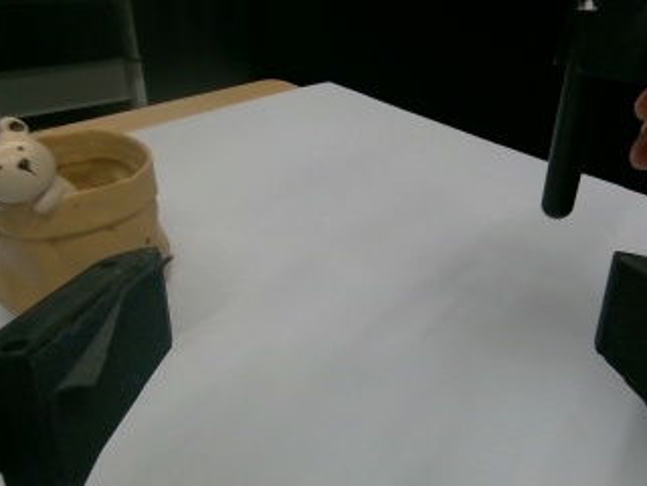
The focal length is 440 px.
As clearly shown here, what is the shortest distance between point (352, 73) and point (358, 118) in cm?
91.5

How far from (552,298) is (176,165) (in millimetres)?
311

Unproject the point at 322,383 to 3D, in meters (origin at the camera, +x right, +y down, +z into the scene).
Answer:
(0.000, 0.069, 0.215)

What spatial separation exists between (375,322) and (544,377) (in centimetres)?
9.6

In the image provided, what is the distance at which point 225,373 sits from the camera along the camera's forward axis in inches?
8.47

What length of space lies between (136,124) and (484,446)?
451mm

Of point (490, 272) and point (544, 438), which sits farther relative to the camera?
point (490, 272)

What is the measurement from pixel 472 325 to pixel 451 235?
92 millimetres

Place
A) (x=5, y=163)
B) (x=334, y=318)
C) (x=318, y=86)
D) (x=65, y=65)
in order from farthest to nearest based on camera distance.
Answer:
(x=65, y=65)
(x=318, y=86)
(x=334, y=318)
(x=5, y=163)

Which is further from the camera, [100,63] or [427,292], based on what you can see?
[100,63]

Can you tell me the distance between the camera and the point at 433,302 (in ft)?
0.881

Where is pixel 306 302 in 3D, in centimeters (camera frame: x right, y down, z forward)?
(-1.0, 3.5, 25.9)

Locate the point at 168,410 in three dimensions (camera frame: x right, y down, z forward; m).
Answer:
(-0.069, 0.075, 0.197)

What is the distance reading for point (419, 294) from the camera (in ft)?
0.896

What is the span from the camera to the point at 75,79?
1.509 m

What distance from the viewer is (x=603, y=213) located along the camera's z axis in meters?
0.378

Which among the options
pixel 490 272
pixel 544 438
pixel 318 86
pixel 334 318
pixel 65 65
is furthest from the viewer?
pixel 65 65

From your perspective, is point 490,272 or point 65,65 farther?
point 65,65

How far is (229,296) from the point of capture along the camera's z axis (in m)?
0.258

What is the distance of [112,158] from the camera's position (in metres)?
0.243

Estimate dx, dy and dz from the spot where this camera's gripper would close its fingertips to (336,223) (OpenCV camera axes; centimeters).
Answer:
(-0.3, -2.1, 21.7)

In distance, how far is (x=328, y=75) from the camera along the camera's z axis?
4.596 feet

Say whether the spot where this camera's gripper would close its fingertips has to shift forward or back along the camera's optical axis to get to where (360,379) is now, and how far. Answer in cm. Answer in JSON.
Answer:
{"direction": "forward", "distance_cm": 10.7}

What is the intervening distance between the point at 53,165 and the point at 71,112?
1688mm

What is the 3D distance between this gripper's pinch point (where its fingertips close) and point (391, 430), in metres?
0.118

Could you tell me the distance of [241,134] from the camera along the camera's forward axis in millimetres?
442

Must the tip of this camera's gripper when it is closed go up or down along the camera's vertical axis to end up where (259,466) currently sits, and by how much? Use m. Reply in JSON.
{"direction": "down", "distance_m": 0.086}
